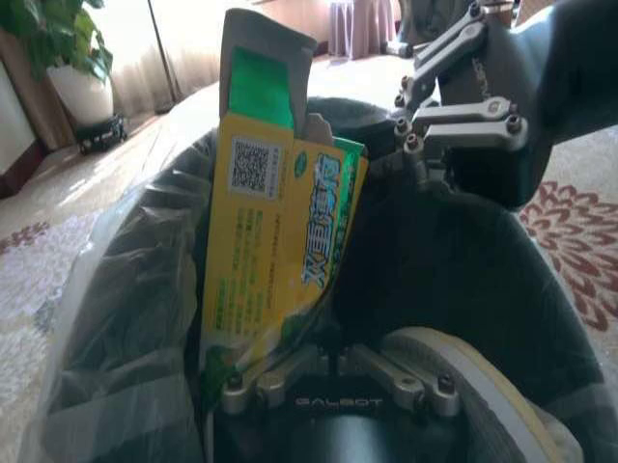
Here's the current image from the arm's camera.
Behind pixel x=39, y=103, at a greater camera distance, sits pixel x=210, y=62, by 57 centimetres.
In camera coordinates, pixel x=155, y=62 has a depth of 256 centimetres.
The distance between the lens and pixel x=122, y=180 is 167 centimetres.
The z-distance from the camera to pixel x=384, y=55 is 277 centimetres.
